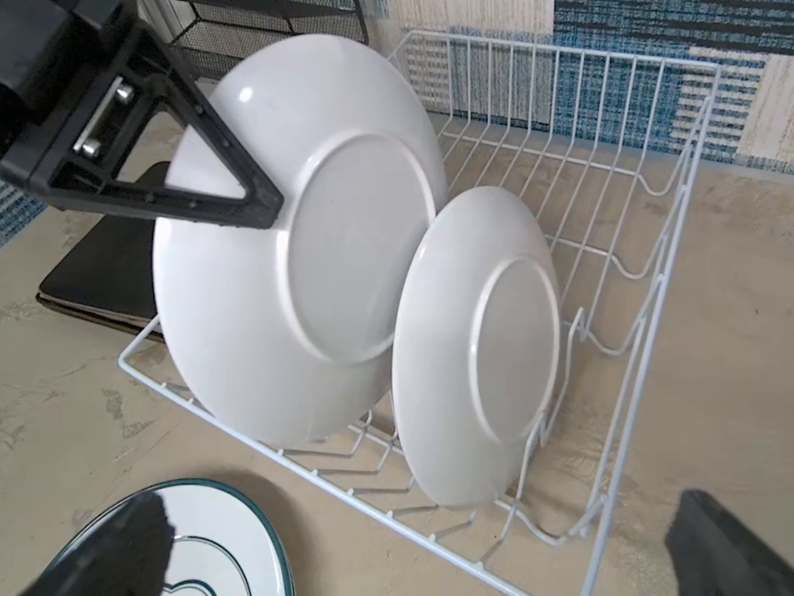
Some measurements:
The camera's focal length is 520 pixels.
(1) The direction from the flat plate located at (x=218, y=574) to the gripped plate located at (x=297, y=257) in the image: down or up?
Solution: Up.
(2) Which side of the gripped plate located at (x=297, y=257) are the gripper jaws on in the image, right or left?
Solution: Right.
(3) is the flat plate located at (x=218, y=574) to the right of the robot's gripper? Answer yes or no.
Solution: No.
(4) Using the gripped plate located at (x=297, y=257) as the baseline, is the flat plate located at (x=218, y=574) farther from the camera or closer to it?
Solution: Farther.
